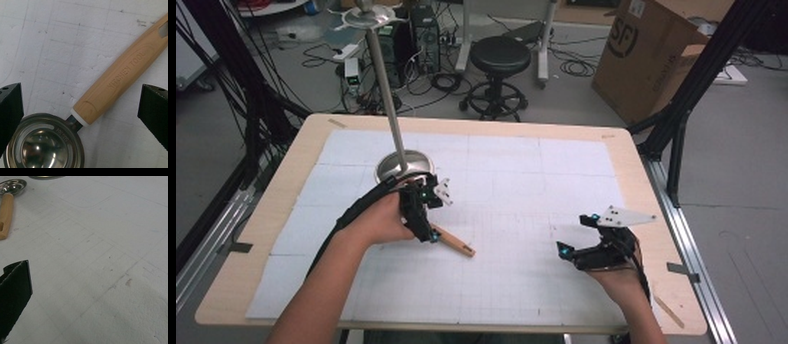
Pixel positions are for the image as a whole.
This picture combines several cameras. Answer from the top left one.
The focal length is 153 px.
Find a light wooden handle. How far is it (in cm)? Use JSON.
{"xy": [127, 68], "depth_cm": 12.1}
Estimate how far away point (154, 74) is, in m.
0.134
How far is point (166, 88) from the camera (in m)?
0.132
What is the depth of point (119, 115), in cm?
13.7
